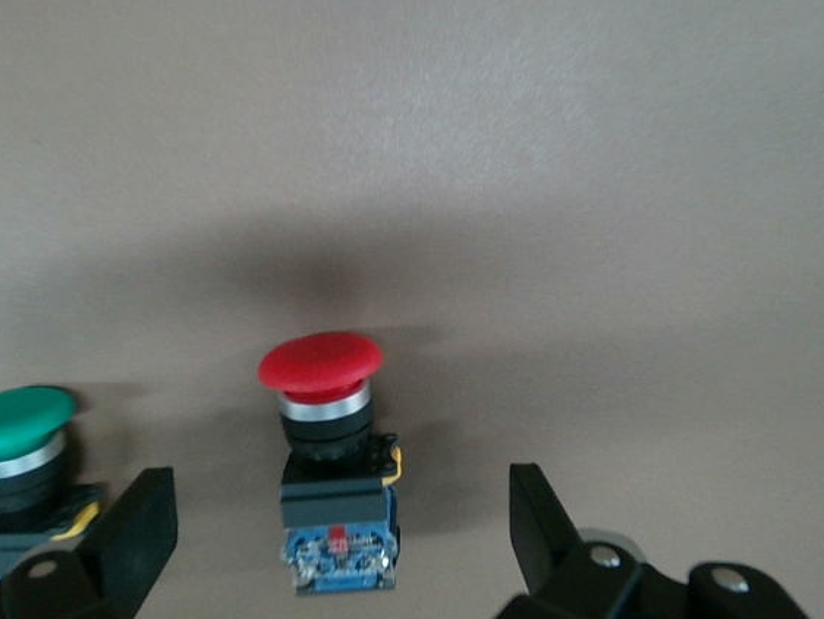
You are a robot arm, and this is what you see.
Please say whether the green button at column 6, row 480 appears left or right of the red button at column 326, row 461 in the photo.
left
Should the gripper move up or down in the image if it needs to get closer to the green button at column 6, row 480?
down
